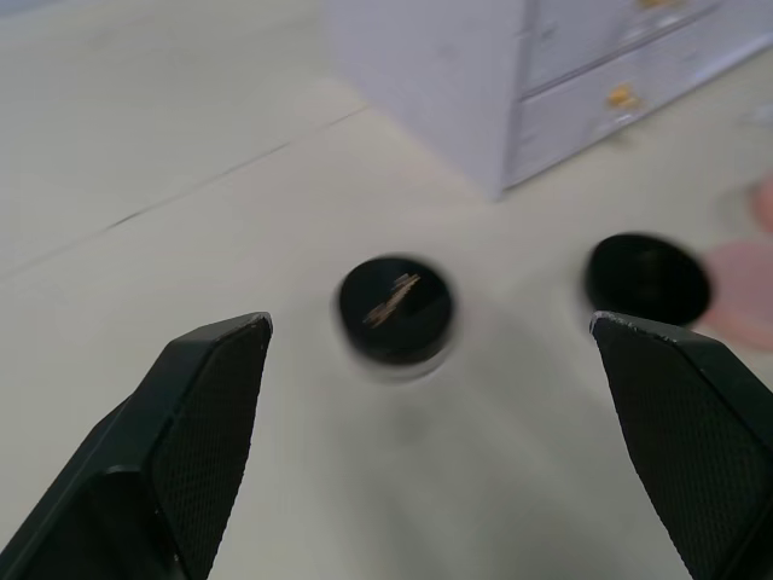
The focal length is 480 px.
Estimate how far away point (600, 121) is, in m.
0.27
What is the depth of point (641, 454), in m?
0.08
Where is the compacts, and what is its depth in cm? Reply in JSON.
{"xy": [396, 311], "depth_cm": 20.1}
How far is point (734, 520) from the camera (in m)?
0.06
